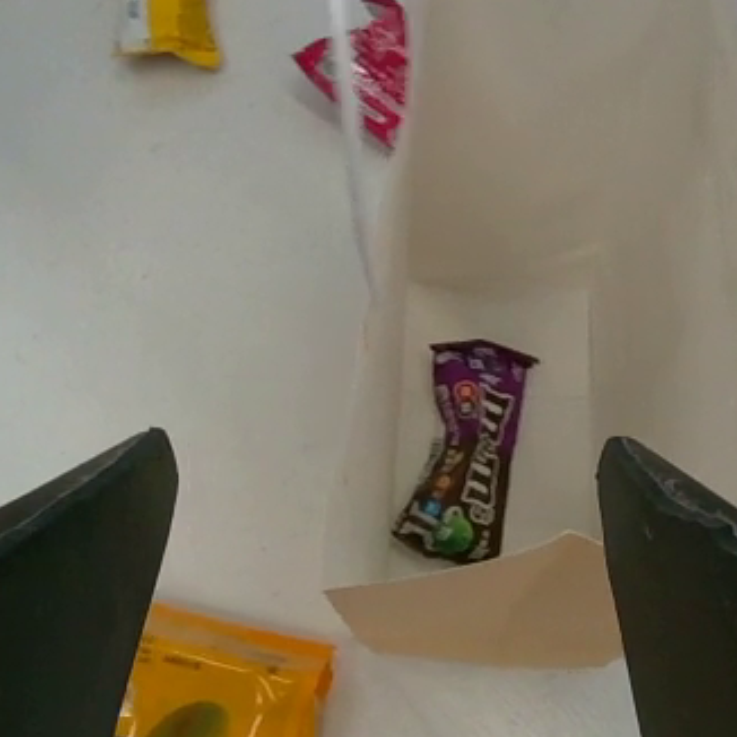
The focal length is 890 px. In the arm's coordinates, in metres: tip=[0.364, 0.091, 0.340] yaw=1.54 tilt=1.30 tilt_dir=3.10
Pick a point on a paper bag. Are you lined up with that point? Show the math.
Paper bag: at (604, 143)
Going straight down, the gripper lands at: (385, 646)
Gap right in the image ≈ 0.080 m
Gap up in the image ≈ 0.168 m
Image right, in the arm's axes = (cos(yaw), sin(yaw)) = (cos(1.54), sin(1.54)) = (0.031, 1.000)
Image up, in the arm's axes = (-sin(yaw), cos(yaw)) = (-1.000, 0.031)
Move = gap right × image right + gap up × image up = 0.080 × (0.031, 1.000) + 0.168 × (-1.000, 0.031) = (-0.166, 0.085) m
Target = tip + move = (0.364, 0.091) + (-0.166, 0.085) = (0.198, 0.176) m
Length of the move = √((-0.166)² + 0.085²) = 0.186 m
Lined up (within 0.02 m)? 0.186 ≥ 0.02, so no
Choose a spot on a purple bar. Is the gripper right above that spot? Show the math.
Purple bar: at (469, 448)
Going straight down, the gripper lands at: (385, 646)
Gap right in the image ≈ 0.041 m
Gap up in the image ≈ 0.097 m
Image right, in the arm's axes = (cos(yaw), sin(yaw)) = (cos(1.54), sin(1.54)) = (0.031, 1.000)
Image up, in the arm's axes = (-sin(yaw), cos(yaw)) = (-1.000, 0.031)
Move = gap right × image right + gap up × image up = 0.041 × (0.031, 1.000) + 0.097 × (-1.000, 0.031) = (-0.096, 0.044) m
Target = tip + move = (0.364, 0.091) + (-0.096, 0.044) = (0.268, 0.135) m
Length of the move = √((-0.096)² + 0.044²) = 0.106 m
Lined up (within 0.02 m)? 0.106 ≥ 0.02, so no
